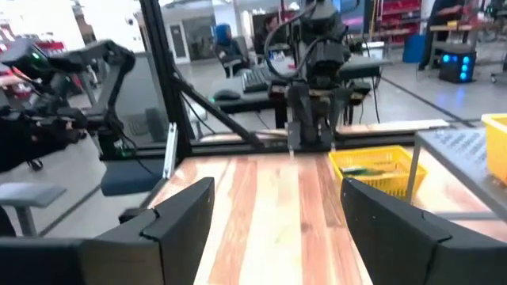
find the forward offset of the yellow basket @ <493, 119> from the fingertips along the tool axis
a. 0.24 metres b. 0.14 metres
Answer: b
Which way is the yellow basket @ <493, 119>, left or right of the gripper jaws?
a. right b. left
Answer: a
